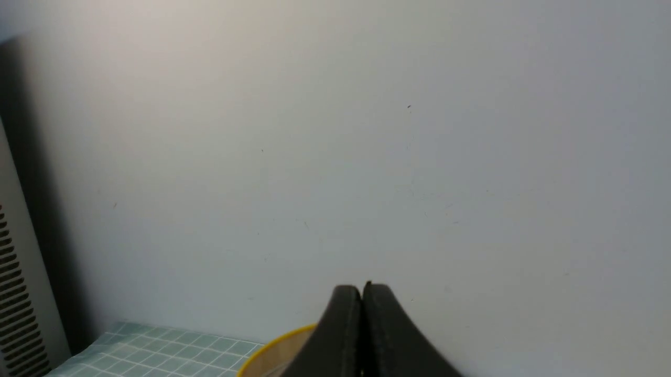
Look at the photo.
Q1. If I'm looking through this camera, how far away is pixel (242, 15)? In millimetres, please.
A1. 671 millimetres

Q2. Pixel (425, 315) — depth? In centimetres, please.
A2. 69.3 centimetres

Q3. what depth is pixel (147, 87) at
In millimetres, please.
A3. 796 millimetres

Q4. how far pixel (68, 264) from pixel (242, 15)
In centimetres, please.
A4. 75.8 centimetres

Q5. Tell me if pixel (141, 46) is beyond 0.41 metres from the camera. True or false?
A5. true

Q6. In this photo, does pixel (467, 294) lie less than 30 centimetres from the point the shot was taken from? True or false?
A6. false

